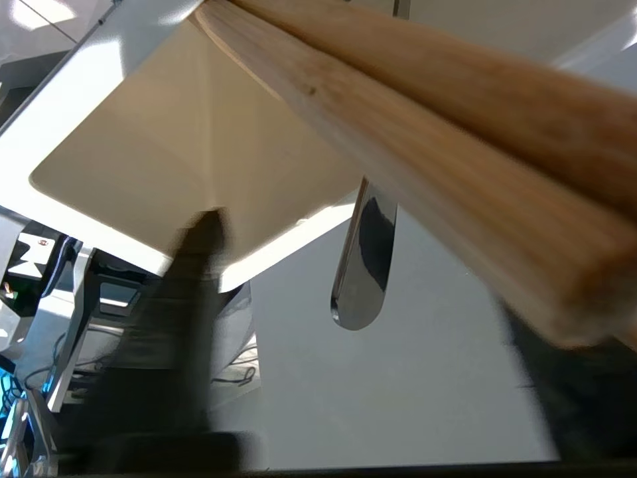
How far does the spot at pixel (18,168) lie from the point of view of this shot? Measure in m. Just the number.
0.099
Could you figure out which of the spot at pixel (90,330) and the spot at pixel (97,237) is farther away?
spot at pixel (90,330)
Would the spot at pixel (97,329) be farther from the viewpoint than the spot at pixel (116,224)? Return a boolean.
True
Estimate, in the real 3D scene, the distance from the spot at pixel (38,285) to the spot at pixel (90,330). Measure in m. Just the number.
0.110
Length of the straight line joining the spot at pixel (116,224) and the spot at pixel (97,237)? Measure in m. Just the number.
0.007
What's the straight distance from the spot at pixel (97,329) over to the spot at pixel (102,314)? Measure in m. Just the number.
0.025
